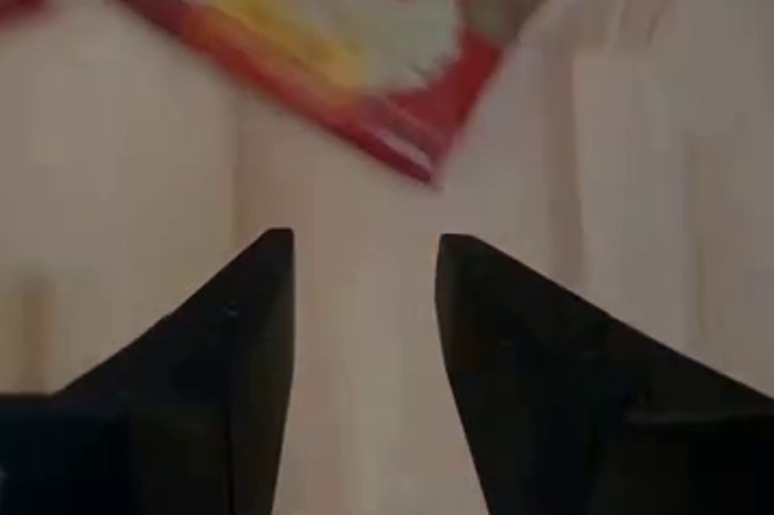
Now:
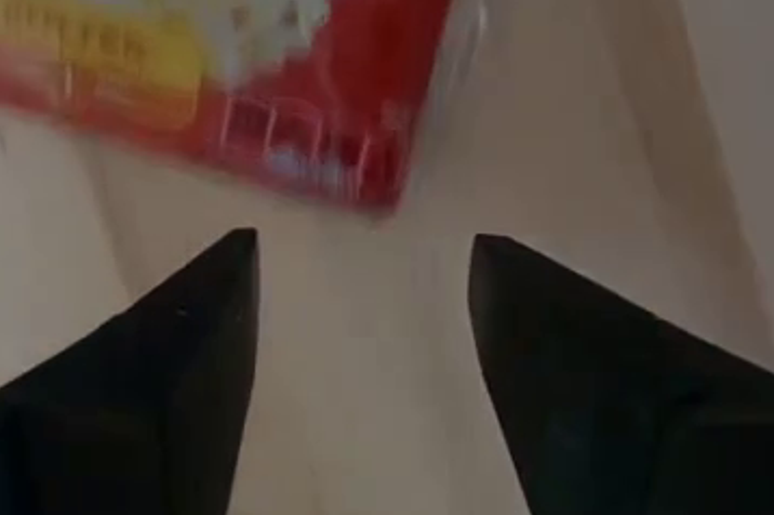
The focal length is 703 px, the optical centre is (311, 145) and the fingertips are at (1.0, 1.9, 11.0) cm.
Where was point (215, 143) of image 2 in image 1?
[356, 121]
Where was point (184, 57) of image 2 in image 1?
[352, 69]
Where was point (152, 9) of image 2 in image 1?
[341, 37]
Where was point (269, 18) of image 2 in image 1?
[405, 64]
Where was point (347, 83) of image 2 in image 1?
[438, 111]
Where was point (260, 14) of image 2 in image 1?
[401, 60]
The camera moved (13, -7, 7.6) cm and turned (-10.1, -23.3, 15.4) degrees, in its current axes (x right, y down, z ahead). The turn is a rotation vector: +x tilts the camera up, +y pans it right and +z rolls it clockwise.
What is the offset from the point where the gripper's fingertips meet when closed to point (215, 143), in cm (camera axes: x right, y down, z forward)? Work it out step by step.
Same point in image 1: (356, 121)
Lens distortion: small
With the camera's turn undone = (356, 121) rotated by (10.1, 23.3, -15.4) degrees = (643, -71)
Disparity in x = 643 - 215 = 428 px
Pixels from centre = 643 - 311 = 332 px
Depth = (focal length * move right - pixels from centre * move ahead) / disparity = (703 * 13 - 332 * 7.6) / 428 = (9139 - 2523.2) / 428 = 6615.8 / 428 = 15.5 cm
Right of the camera = (x - centre x) * depth / focal length = (215 - 311) * 15.5 / 703 = -2.1 cm
Down from the camera = (y - centre y) * depth / focal length = (143 - 145) * 15.5 / 703 = 0.0 cm
From the fingertips = (right, down, depth) - fingertips = (-2.1, 0.0, 15.5) - (1.0, 1.9, 11.0) = (-3.1, -1.9, 4.5) cm
If I closed now, would that point be between the fingertips? no
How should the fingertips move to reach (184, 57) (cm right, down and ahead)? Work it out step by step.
Same point in image 1: (352, 69)
Lens distortion: small
With the camera's turn undone = (352, 69) rotated by (10.1, 23.3, -15.4) degrees = (623, -129)
Disparity in x = 623 - 184 = 439 px
Pixels from centre = 623 - 311 = 312 px
Depth = (focal length * move right - pixels from centre * move ahead) / disparity = (703 * 13 - 312 * 7.6) / 439 = (9139 - 2371.2) / 439 = 6767.8 / 439 = 15.4 cm
Right of the camera = (x - centre x) * depth / focal length = (184 - 311) * 15.4 / 703 = -2.8 cm
Down from the camera = (y - centre y) * depth / focal length = (57 - 145) * 15.4 / 703 = -1.9 cm
From the fingertips = (right, down, depth) - fingertips = (-2.8, -1.9, 15.4) - (1.0, 1.9, 11.0) = (-3.8, -3.8, 4.4) cm
If I closed now, would that point be between the fingertips? no
